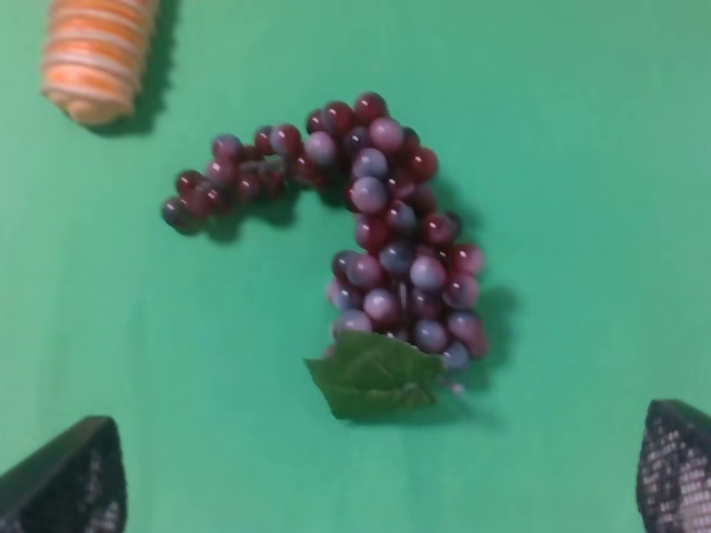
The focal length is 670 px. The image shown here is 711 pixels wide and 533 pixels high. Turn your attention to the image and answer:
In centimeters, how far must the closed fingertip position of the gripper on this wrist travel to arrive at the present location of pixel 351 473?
25.7

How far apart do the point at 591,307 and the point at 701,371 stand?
0.227ft

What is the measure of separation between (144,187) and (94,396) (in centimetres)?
13.3

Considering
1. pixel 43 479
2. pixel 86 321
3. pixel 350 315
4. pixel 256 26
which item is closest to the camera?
pixel 43 479

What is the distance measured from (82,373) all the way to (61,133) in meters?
0.160

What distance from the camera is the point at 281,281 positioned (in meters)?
0.403

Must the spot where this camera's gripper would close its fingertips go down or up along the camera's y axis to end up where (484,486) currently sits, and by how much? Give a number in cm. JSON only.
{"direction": "down", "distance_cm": 8.5}

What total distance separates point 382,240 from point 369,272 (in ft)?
0.061

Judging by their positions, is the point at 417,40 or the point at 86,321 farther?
the point at 417,40

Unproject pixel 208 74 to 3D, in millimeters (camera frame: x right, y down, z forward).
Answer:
(-98, -132, 453)

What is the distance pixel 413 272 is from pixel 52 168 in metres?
0.243

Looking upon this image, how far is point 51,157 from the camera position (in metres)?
0.430

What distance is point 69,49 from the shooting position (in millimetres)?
405

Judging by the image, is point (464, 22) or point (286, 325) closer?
point (286, 325)

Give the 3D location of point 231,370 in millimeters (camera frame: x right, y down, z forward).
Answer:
(-70, 57, 384)

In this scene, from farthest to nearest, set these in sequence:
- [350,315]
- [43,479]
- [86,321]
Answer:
[86,321]
[350,315]
[43,479]

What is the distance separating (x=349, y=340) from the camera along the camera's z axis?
1.069ft

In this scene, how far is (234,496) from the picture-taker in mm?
359

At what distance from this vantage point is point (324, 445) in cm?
36.9

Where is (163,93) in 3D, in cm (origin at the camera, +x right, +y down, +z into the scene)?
(-12.6, -11.8, 44.8)

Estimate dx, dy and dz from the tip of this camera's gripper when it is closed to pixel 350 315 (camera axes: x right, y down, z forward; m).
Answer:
(-0.006, -0.008, 0.224)

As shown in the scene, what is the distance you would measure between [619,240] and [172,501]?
0.990 ft

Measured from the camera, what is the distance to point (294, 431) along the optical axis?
1.220 ft

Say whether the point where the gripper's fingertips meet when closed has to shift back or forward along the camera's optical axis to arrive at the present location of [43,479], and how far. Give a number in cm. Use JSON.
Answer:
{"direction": "back", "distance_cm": 2.8}

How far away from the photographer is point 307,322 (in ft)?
1.294

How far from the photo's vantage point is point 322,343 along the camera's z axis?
0.390m
